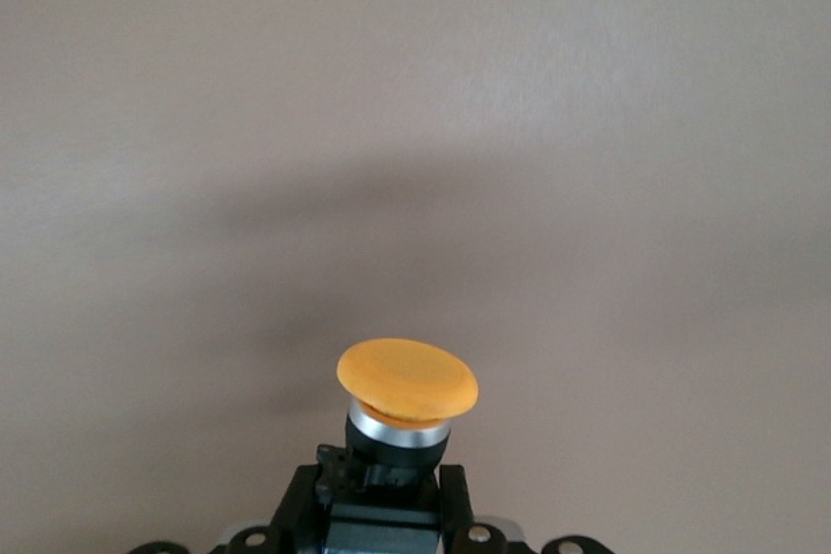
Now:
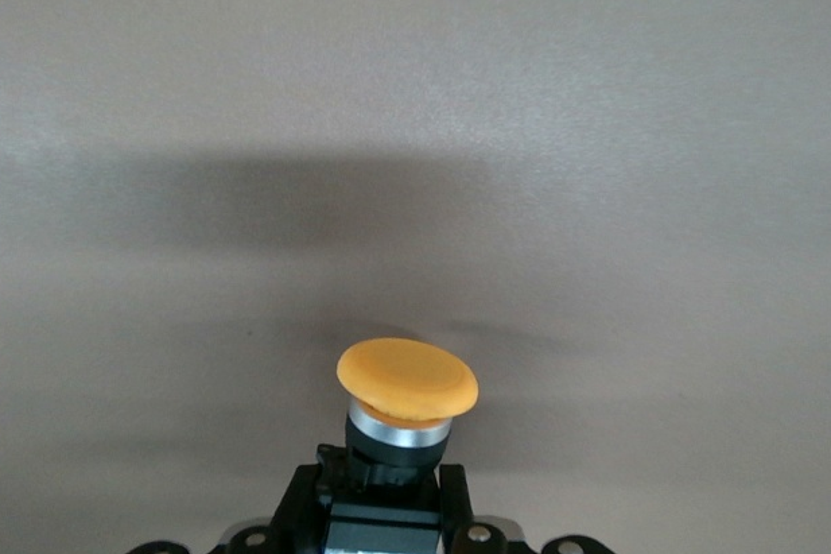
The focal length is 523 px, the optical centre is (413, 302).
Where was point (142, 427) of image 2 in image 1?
[407, 276]
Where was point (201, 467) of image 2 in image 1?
[444, 294]
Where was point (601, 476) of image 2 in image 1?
[692, 257]
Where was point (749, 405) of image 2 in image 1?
[783, 191]
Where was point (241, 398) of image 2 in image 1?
[464, 246]
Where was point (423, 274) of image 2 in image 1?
[563, 148]
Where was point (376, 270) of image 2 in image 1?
[535, 151]
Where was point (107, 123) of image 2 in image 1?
[373, 98]
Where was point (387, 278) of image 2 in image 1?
[542, 155]
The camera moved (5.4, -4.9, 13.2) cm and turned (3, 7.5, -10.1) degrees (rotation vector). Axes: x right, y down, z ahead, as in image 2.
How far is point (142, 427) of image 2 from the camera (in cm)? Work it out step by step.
Match in image 1: (407, 276)
Lens distortion: small
Corrected for the turn = (407, 276) rotated by (-3, -7.5, 10.1) degrees = (341, 296)
Disparity in x = 341 − 142 = 199 px
Pixels from centre = 341 − 413 = -72 px
Depth = (focal length × move right − pixels from centre × move ahead) / disparity = (523 × 5.4 − (-72) × 13.2) / 199 = (2824.2 − (-950.4)) / 199 = 3774.6 / 199 = 19.0 cm
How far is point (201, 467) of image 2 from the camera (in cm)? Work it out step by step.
Match in image 1: (444, 294)
Lens distortion: small
Corrected for the turn = (444, 294) rotated by (-3, -7.5, 10.1) degrees = (374, 321)
Disparity in x = 374 − 201 = 173 px
Pixels from centre = 374 − 413 = -39 px
Depth = (focal length × move right − pixels from centre × move ahead) / disparity = (523 × 5.4 − (-39) × 13.2) / 173 = (2824.2 − (-514.8)) / 173 = 3339 / 173 = 19.3 cm
